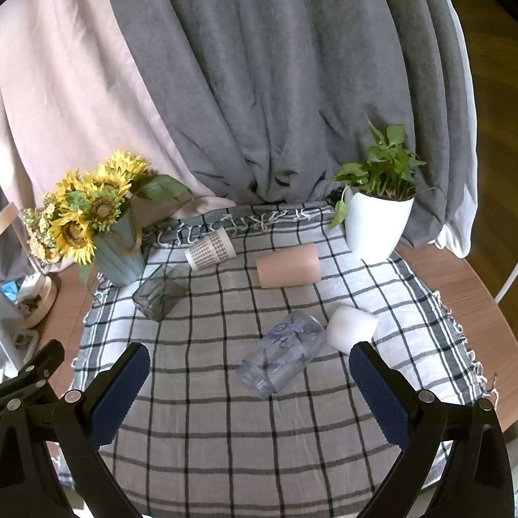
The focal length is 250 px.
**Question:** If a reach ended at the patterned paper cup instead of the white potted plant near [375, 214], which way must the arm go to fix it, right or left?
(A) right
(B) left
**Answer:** A

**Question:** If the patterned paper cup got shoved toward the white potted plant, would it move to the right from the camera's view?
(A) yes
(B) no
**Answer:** A

